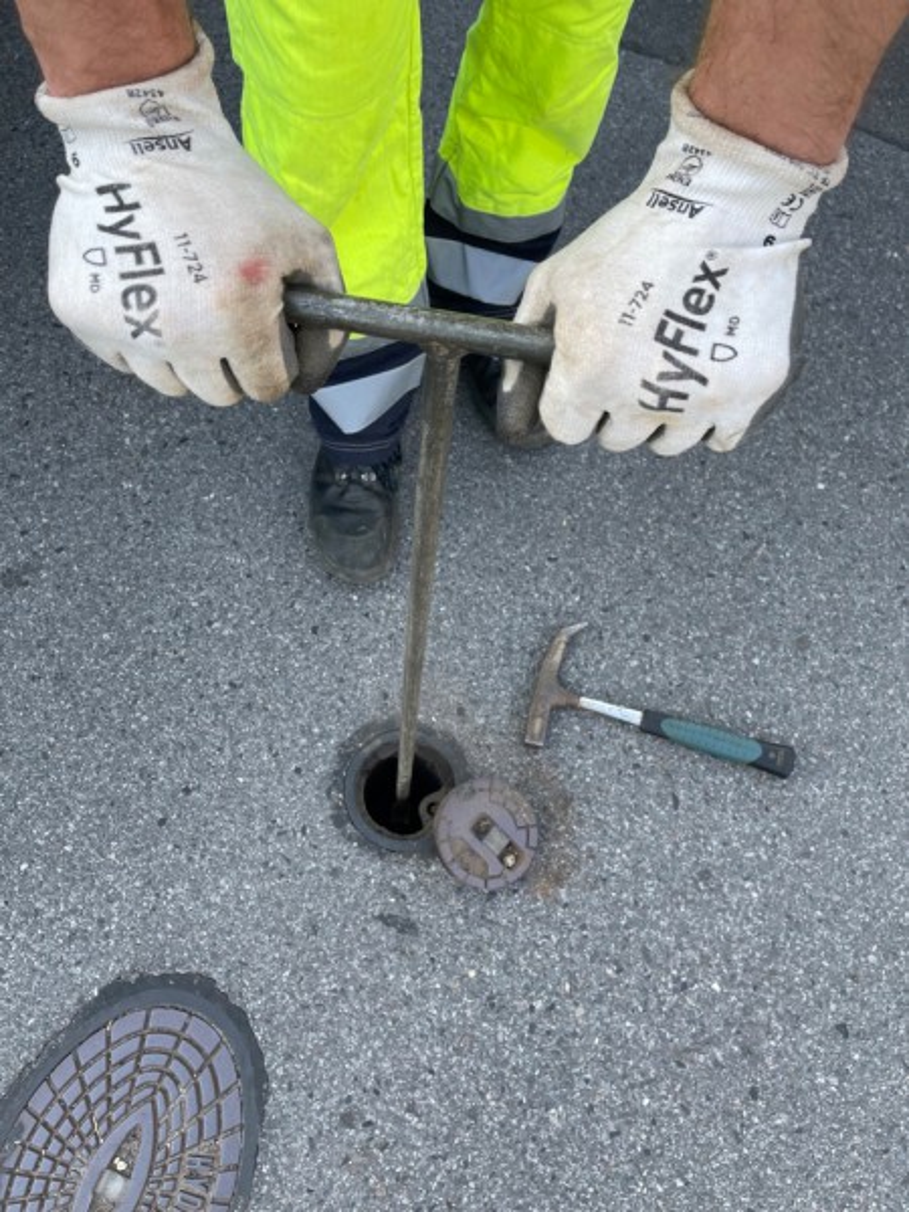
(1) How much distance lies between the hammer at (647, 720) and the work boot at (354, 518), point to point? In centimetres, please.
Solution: Approx. 36.6 centimetres
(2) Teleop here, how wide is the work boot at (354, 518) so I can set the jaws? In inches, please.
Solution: Approx. 5.0 inches
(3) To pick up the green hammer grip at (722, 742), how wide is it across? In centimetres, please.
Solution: Approx. 2.9 centimetres
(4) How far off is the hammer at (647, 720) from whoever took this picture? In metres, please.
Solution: Approx. 1.678 metres
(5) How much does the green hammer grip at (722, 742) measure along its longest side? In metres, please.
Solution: Approx. 0.161 metres
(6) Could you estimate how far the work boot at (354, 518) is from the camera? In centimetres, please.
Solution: Approx. 172.0 centimetres
